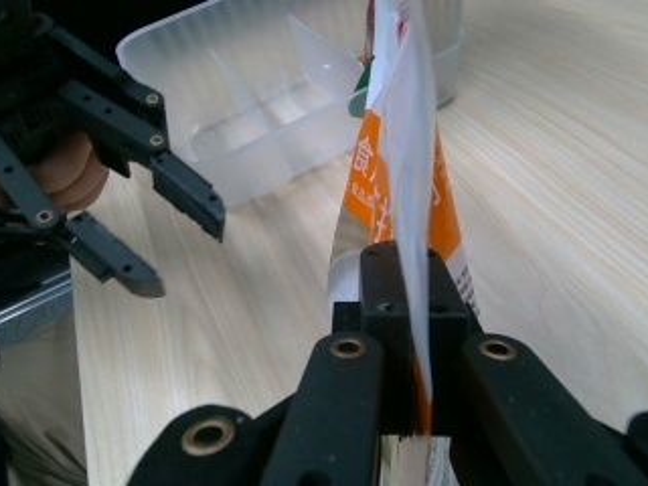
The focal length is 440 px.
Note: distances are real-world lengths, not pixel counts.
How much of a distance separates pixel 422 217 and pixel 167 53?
34.6 centimetres

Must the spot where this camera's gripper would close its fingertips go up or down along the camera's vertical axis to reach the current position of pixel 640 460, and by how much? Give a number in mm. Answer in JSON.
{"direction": "down", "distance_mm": 20}

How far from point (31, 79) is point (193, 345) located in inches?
6.09

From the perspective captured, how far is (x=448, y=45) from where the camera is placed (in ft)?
1.102

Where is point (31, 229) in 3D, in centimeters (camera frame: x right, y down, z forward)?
(-11.0, -0.5, 17.2)

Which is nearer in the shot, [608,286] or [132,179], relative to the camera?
[608,286]

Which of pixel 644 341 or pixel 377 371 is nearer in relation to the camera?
pixel 377 371

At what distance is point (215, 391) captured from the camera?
0.791 ft

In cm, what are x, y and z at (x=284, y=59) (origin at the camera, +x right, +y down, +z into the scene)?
(-3.6, -16.8, 40.5)

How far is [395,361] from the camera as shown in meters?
0.077

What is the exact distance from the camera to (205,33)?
367 millimetres

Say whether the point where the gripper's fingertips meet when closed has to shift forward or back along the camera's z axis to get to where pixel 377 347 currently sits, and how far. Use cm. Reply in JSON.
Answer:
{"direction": "back", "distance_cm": 4.1}

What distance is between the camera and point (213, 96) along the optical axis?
398 mm

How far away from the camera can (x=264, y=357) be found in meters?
0.247

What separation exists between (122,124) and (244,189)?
5.01 inches

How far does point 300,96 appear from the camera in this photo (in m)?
0.412

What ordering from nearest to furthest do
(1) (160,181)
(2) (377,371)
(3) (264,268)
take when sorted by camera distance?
(2) (377,371) < (1) (160,181) < (3) (264,268)

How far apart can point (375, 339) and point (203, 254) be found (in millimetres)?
253

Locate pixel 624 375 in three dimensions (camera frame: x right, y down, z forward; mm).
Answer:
(139, 61, 193)

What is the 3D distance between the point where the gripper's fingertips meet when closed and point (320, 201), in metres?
0.210

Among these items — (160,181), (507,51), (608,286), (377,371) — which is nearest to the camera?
(377,371)

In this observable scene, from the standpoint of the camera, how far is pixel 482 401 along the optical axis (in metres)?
0.060

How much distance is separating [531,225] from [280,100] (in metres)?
0.258

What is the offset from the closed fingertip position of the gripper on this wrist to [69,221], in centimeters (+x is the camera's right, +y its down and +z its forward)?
(-11.3, -1.5, 6.2)

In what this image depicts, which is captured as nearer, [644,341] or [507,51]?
[644,341]

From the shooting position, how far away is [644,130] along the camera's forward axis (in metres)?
0.286

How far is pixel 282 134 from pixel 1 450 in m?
0.310
